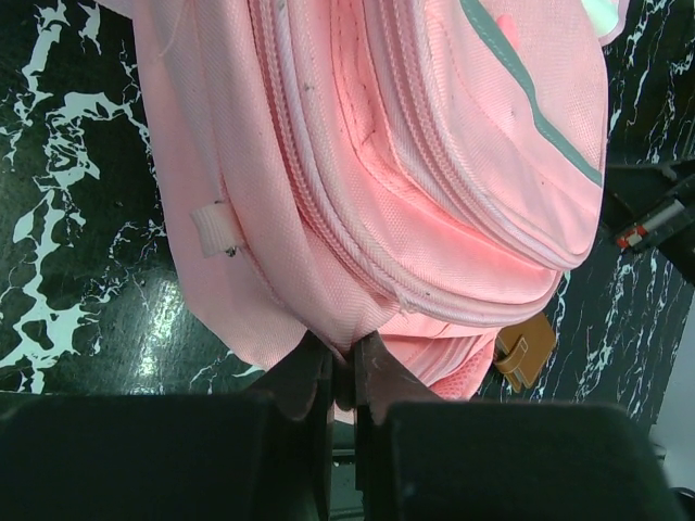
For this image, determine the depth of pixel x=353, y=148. About 117 mm
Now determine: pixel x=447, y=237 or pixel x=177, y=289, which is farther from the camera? Pixel x=177, y=289
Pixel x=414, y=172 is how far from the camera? About 122 mm
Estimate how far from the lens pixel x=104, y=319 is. About 231 mm
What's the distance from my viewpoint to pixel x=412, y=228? About 124 mm
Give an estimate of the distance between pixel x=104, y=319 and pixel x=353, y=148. About 188 mm
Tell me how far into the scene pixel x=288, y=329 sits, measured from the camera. About 131 mm
